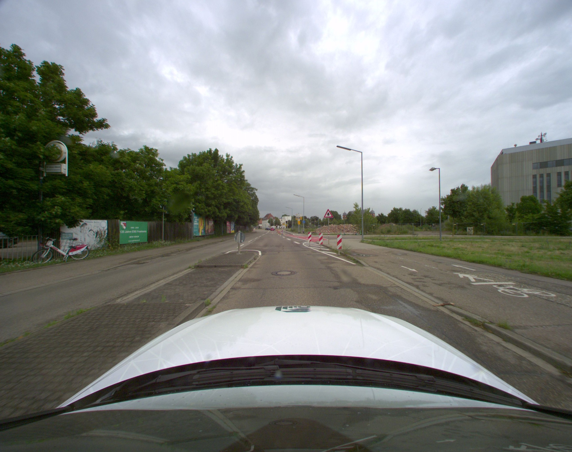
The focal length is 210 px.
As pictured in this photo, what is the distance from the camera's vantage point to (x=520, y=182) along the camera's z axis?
64.1 meters

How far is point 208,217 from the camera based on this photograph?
28381mm

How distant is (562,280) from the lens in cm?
534

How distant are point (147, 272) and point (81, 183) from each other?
7.18 meters

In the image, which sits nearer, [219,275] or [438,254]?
[219,275]

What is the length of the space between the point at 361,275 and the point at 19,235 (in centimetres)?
1300

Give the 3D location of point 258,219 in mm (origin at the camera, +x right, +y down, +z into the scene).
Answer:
(-9525, -1463, 64438)

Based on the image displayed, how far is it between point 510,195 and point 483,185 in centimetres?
4281

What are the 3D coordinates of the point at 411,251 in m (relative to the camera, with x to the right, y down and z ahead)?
(6.52, 1.44, 11.55)

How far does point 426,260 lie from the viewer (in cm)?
871

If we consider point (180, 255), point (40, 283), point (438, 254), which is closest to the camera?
point (40, 283)

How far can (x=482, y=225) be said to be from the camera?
3582 centimetres

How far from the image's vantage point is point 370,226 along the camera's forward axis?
137 ft

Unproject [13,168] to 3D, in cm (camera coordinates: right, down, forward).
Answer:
(-1020, -206, 790)

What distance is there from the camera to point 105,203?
15.1 m

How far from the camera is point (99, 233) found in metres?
11.9

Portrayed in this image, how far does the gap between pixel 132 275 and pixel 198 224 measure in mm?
18480

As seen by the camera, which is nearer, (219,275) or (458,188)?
(219,275)

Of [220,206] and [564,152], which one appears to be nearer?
[220,206]

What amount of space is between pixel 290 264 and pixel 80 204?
10.6 metres

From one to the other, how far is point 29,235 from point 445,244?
24.3 meters

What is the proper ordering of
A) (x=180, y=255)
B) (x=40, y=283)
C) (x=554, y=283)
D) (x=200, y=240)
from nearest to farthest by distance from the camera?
(x=554, y=283), (x=40, y=283), (x=180, y=255), (x=200, y=240)

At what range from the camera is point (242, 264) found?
27.2 ft
